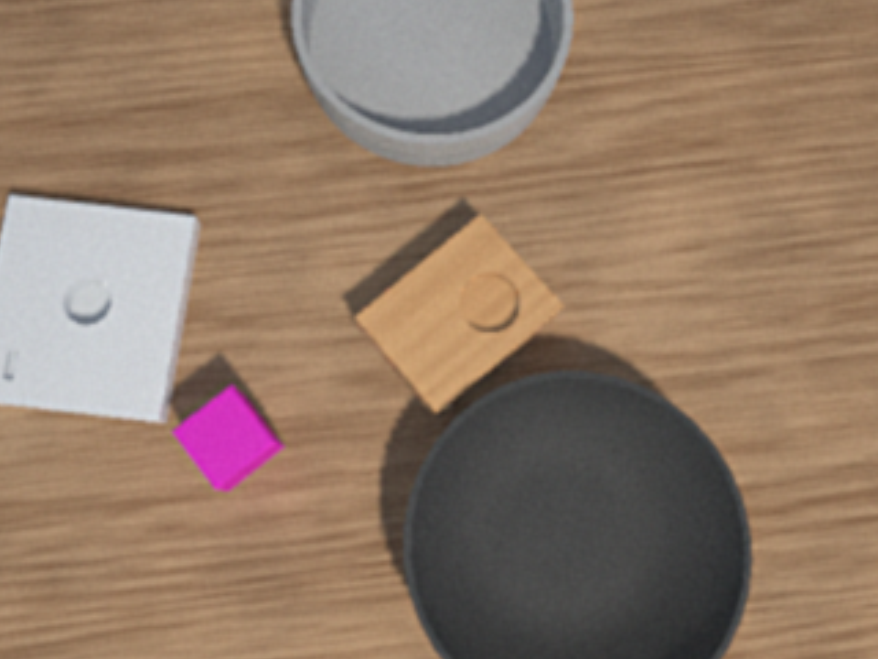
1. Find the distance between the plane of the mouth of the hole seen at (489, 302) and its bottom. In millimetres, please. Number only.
5
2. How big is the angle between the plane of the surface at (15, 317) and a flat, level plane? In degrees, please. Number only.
0
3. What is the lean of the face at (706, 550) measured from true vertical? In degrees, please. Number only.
42
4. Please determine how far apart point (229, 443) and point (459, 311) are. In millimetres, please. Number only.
114
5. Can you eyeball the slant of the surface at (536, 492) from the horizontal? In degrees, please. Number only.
0
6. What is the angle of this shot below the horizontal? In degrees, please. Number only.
79
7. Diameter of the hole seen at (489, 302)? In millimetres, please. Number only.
27
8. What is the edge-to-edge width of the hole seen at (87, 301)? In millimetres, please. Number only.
22
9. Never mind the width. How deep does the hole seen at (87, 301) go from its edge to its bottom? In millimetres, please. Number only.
10
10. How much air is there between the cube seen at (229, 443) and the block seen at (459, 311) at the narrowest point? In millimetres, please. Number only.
59
